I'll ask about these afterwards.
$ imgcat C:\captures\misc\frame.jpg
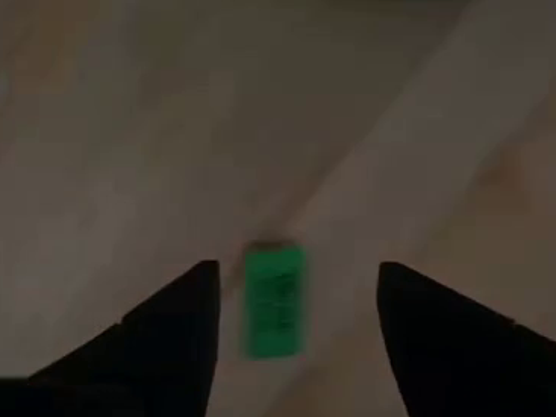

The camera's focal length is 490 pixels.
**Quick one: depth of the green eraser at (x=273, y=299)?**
Roughly 7.6 in.

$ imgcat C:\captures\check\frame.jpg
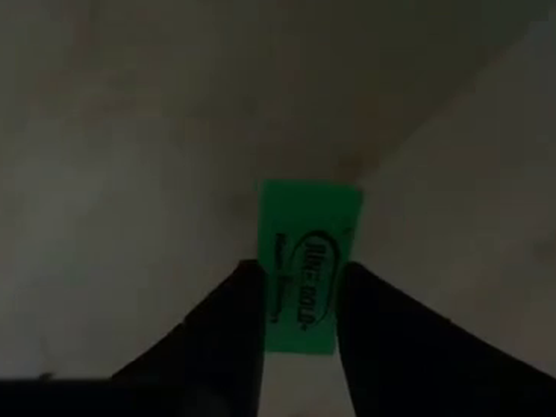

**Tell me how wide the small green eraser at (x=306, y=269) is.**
That'd be about 0.7 in.

